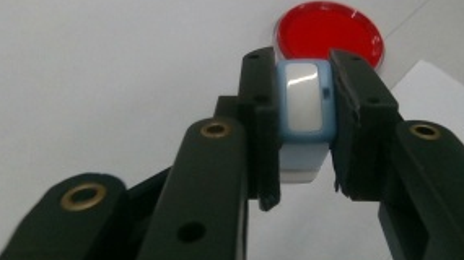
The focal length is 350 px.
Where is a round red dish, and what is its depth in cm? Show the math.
Location: (323, 26)
Edges: (277, 27), (379, 36)
Size in the image = √((379 − 277)² + (36 − 27)²) = 102 px
Real size ≈ 7.4 cm
Distance from the camera = focal length × real size ÷ size in the image = 350 × 7.4 ÷ 102 = 25.4 cm
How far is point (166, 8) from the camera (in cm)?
26.8
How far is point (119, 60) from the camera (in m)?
0.235
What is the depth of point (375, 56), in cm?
24.5
